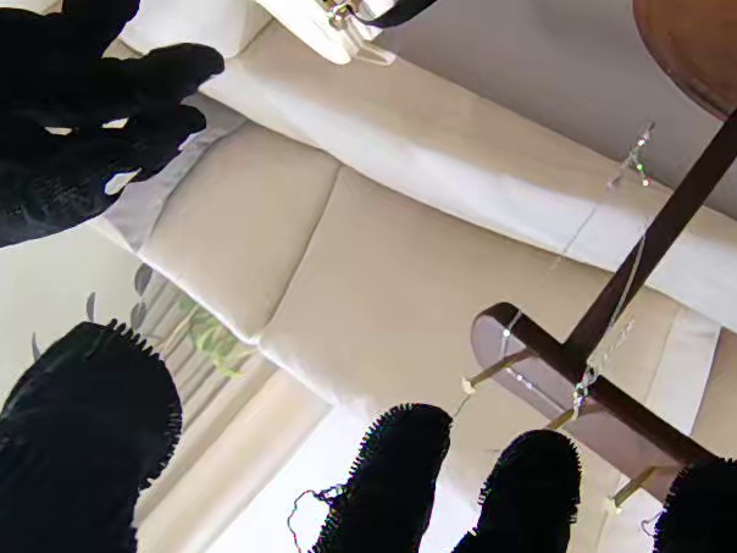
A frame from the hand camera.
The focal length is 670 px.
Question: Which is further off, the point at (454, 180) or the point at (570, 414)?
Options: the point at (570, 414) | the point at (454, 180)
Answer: the point at (454, 180)

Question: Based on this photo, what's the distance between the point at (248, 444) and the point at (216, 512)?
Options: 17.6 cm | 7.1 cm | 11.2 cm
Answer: 7.1 cm

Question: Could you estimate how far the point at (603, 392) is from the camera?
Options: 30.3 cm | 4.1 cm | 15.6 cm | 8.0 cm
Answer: 30.3 cm

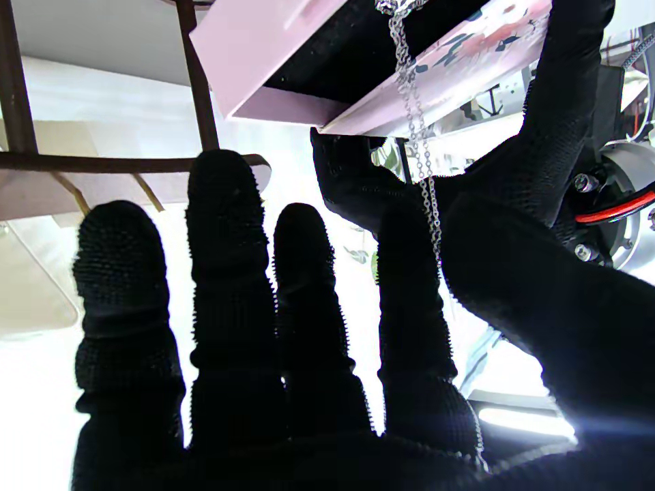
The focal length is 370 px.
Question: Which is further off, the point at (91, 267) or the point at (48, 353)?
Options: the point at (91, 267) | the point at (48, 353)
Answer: the point at (48, 353)

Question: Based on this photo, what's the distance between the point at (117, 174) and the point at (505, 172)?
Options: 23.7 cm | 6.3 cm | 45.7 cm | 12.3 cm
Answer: 23.7 cm

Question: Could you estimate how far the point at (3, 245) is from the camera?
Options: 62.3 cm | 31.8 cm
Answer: 31.8 cm

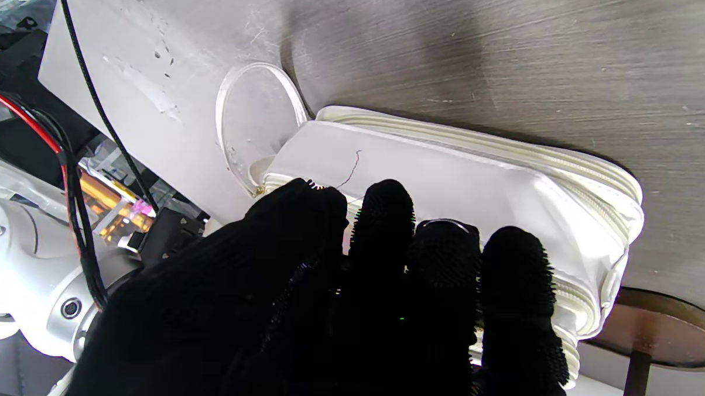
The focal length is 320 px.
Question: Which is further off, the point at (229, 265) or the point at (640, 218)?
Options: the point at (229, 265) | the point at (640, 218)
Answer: the point at (640, 218)

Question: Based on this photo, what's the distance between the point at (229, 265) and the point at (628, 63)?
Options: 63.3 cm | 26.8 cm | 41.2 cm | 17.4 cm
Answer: 17.4 cm

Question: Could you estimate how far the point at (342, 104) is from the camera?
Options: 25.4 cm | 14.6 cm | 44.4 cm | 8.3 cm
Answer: 25.4 cm

